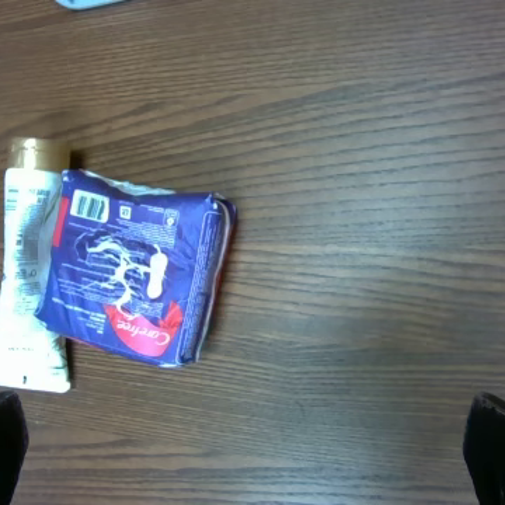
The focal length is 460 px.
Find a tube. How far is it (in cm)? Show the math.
Position in the image: (24, 362)
Edge pixels: (23, 139), (23, 387)
Span in the image = 387 − 139 = 248 px
Physical span ≈ 20.7 cm
Distance = focal length × physical span ÷ span in the image = 460 × 20.7 ÷ 248 = 38.4 cm
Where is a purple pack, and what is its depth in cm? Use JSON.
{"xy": [142, 237], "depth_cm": 32.1}
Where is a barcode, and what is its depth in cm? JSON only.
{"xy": [89, 205], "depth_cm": 33.5}
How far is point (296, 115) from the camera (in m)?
0.351
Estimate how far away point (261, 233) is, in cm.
35.6
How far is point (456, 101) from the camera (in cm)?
31.8
